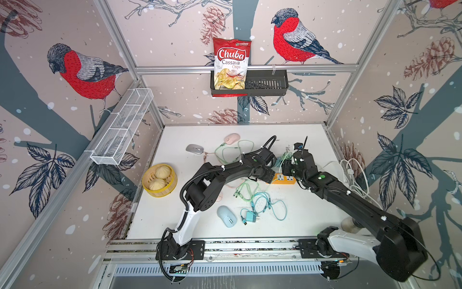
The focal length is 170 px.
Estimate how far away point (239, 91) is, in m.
0.91
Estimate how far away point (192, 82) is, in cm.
105.4
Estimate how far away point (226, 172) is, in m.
0.57
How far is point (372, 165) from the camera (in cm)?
87.7
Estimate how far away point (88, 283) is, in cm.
67.9
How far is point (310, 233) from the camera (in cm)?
78.7
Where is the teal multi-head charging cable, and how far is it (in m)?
(261, 202), 0.880 m
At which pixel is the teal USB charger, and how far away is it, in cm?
(252, 216), 81.2 cm
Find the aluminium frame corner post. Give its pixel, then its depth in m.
(102, 4), 0.717 m
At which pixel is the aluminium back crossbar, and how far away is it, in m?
(139, 69), 0.941 m
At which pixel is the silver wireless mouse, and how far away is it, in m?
(197, 149), 1.080 m
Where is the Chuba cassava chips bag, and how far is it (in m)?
(232, 56), 0.844 m
